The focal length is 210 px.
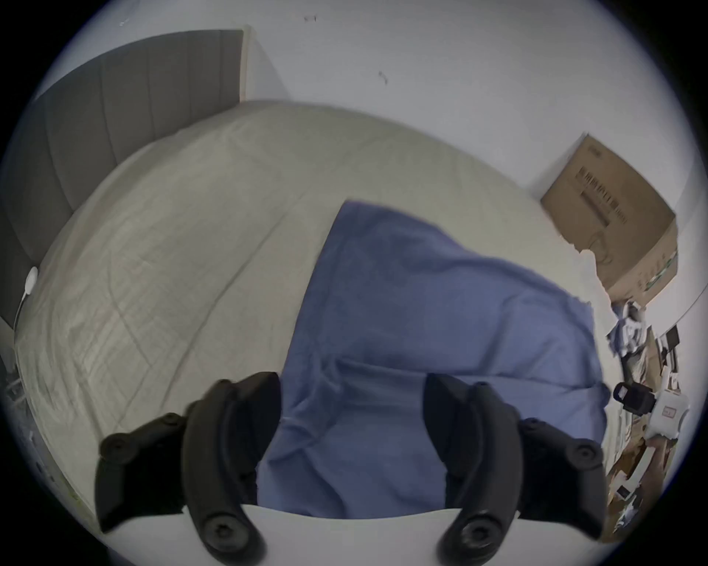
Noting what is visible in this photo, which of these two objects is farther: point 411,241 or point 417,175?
point 417,175

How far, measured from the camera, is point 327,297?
177 millimetres

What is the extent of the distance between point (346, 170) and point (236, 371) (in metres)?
0.302

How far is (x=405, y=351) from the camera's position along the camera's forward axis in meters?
0.168

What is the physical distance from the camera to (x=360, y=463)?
0.375ft

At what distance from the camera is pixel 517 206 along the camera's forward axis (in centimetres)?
46.6

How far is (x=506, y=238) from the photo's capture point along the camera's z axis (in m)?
0.320

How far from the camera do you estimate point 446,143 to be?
1.978 feet

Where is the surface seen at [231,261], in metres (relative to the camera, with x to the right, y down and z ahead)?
(-0.113, -0.021, 0.173)

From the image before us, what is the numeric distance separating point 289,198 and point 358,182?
10.9cm

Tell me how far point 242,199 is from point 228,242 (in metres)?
0.070

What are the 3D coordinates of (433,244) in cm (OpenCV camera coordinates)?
(9.1, -4.5, 22.7)

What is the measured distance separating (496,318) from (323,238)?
221 mm

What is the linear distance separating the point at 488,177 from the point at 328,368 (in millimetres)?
703

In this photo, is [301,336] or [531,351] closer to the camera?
[301,336]

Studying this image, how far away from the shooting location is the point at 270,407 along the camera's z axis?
0.088 meters

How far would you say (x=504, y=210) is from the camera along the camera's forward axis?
0.397 metres

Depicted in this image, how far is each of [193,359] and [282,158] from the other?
11.84 inches

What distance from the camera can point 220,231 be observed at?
186mm

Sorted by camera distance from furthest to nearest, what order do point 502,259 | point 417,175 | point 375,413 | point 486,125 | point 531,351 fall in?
1. point 486,125
2. point 417,175
3. point 502,259
4. point 531,351
5. point 375,413

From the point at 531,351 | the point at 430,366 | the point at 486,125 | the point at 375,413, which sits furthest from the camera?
the point at 486,125

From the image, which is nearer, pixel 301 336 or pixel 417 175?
pixel 301 336

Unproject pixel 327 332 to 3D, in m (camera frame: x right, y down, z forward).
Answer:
(-0.021, 0.039, 0.162)
